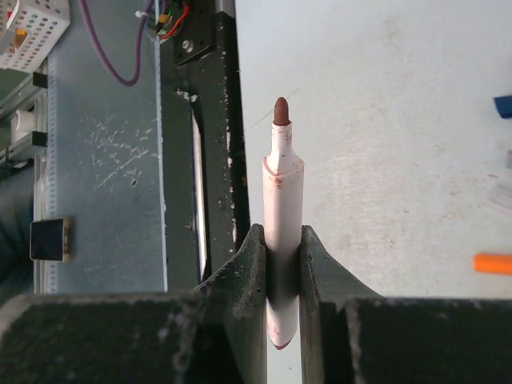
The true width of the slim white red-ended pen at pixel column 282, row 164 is 0.01m.
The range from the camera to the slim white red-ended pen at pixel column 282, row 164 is 0.10m.
